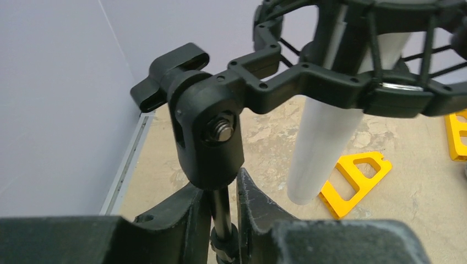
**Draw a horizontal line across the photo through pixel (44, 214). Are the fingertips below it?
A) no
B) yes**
A) no

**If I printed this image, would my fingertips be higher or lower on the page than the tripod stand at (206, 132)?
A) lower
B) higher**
A) lower

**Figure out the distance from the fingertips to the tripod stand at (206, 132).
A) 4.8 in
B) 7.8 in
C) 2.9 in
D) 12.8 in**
C) 2.9 in

